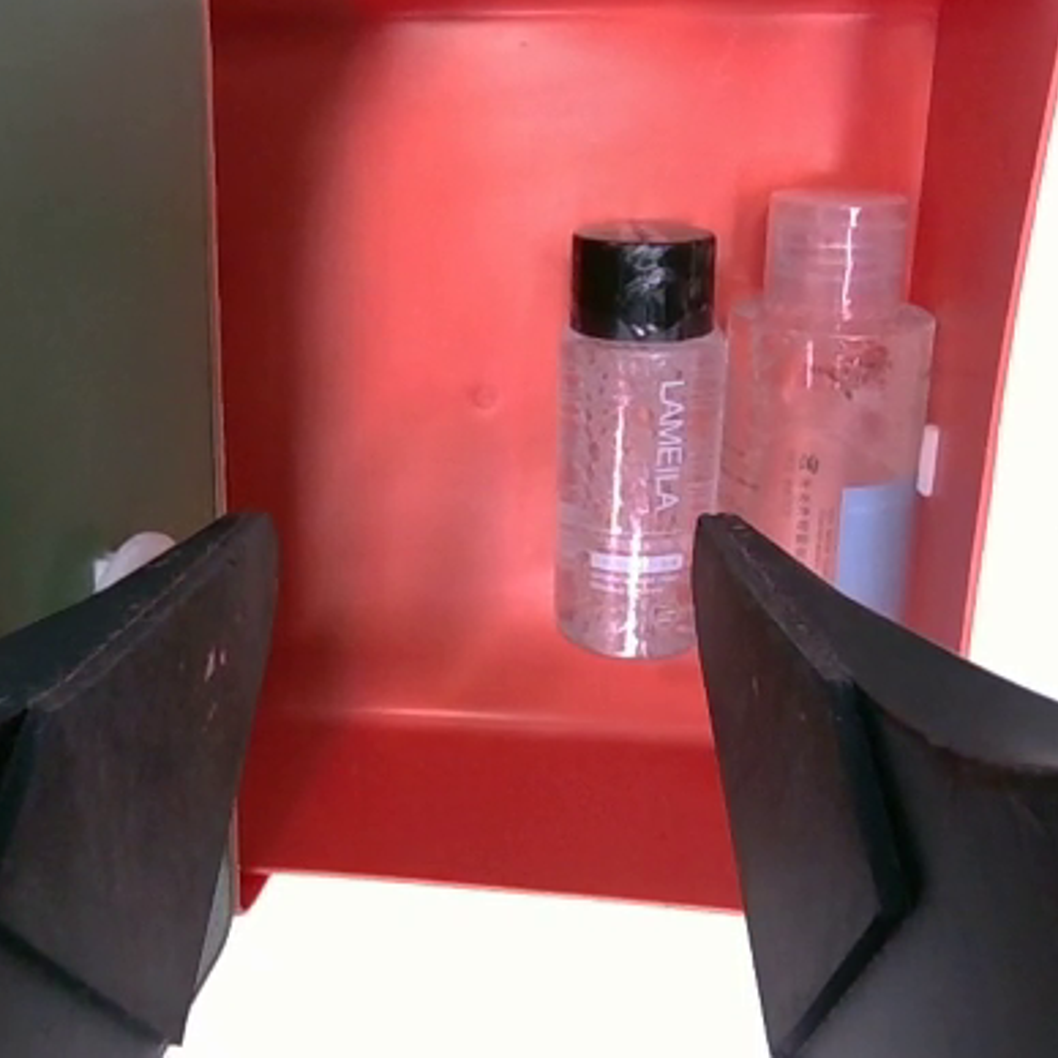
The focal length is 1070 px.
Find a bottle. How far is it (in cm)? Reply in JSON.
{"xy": [642, 347], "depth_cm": 21.4}
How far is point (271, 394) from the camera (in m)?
0.258
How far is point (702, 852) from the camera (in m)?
0.231
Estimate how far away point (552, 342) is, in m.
0.246
